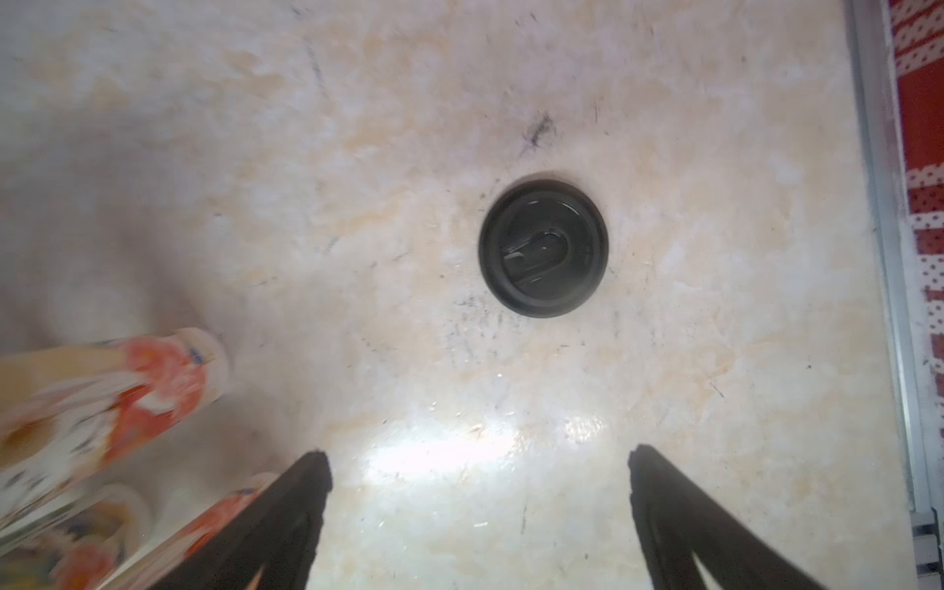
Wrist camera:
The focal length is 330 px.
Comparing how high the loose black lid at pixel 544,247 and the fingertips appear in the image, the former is higher.
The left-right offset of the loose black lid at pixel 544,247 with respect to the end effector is 4.4 cm to the right.
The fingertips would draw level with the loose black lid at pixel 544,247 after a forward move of 14.7 cm.
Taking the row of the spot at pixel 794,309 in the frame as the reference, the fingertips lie below it.
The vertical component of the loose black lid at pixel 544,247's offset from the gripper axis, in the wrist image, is 1.3 cm up.
